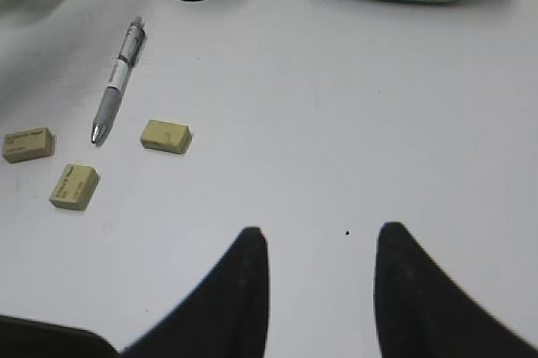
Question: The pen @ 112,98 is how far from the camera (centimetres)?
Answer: 43.2

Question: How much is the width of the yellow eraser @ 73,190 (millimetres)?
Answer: 24

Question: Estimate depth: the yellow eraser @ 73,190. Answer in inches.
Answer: 14.8

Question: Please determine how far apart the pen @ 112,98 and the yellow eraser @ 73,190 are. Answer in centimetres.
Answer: 9.0

